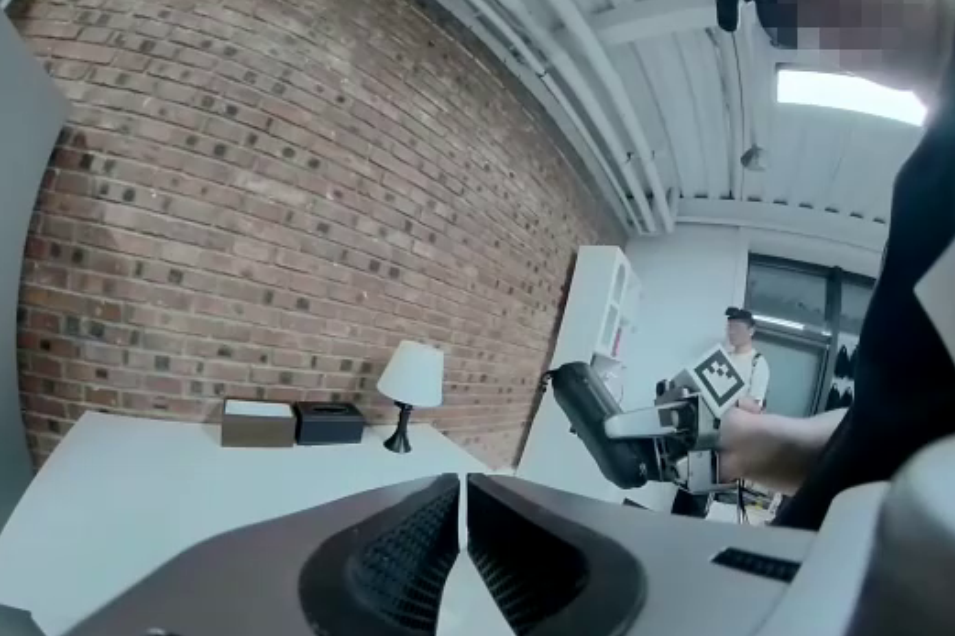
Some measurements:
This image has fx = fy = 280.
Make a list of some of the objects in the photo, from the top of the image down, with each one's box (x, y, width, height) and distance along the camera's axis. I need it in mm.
white shelf: [517, 246, 123, 254], 1553 mm
white table lamp: [378, 341, 66, 112], 838 mm
brown box: [220, 400, 77, 47], 610 mm
black box: [293, 401, 72, 44], 750 mm

